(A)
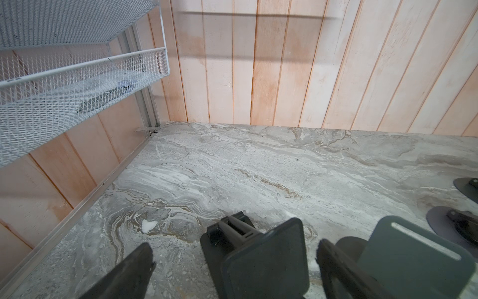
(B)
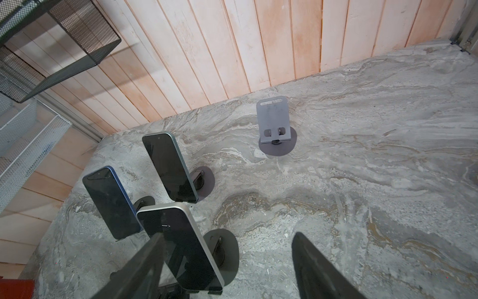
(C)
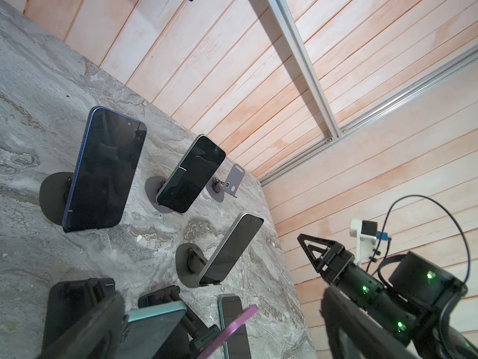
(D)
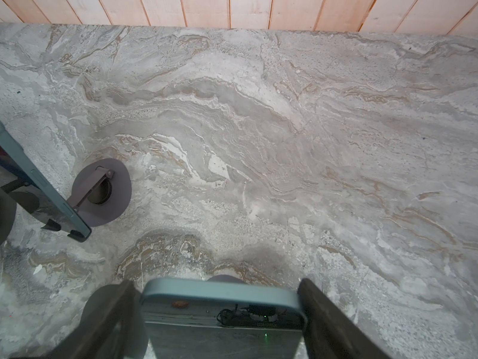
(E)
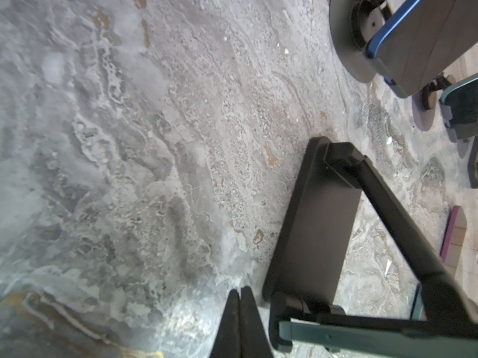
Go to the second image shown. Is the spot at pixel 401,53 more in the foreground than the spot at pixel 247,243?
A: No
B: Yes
A
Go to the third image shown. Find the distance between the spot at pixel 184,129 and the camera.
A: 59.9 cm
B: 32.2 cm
A
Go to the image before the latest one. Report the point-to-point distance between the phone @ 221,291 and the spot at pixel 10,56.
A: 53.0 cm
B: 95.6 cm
A
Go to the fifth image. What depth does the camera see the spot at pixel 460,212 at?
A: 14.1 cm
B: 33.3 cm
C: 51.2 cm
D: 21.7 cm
B
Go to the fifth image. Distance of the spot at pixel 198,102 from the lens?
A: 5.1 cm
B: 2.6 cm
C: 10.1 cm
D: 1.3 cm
C
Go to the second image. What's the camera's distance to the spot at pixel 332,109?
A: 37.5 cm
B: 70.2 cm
A
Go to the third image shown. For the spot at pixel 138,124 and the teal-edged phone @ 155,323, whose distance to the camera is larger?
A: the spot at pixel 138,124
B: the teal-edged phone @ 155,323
A
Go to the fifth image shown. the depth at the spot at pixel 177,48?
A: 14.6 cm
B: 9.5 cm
B
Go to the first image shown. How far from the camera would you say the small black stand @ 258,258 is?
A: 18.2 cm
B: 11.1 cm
B
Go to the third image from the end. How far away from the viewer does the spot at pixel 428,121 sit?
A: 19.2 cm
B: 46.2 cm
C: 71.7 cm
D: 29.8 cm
C
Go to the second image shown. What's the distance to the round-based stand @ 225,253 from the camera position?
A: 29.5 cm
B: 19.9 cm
A
